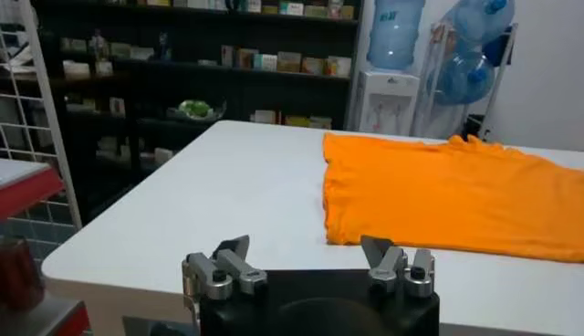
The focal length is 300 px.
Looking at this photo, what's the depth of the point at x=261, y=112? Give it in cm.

Depth: 202.3 centimeters.

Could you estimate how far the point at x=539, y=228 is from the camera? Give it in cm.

The camera is 40.1 centimeters from the point at x=539, y=228.

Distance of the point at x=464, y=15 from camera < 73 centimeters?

no

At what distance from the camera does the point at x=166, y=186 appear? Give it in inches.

Close to 17.5 inches.

